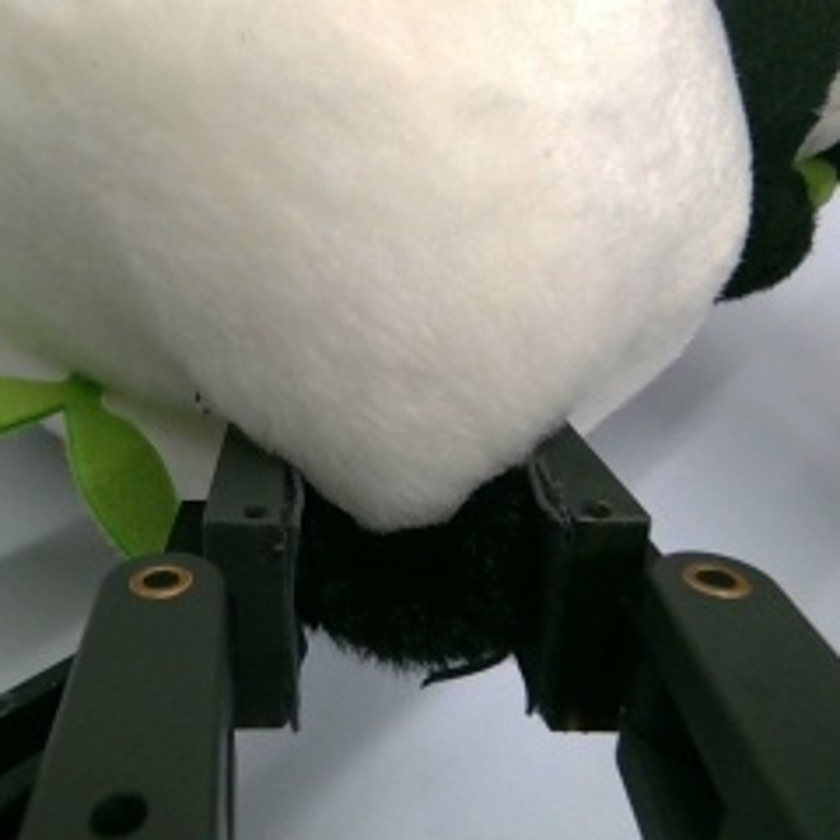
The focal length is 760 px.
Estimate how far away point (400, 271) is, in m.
0.077
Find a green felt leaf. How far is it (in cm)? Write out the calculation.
Pixel: (117, 463)
Opposite edges: (78, 487), (151, 446)
Size in the image = sqrt((151 - 78)^2 + (487 - 446)^2) = 84 px
True size: about 1.2 cm
Distance from the camera = focal length * true size / size in the image = 760 * 1.2 / 84 = 10.9 cm
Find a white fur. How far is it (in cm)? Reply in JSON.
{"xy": [365, 218], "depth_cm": 7.6}
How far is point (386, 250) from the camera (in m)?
0.076
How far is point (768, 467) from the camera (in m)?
0.233
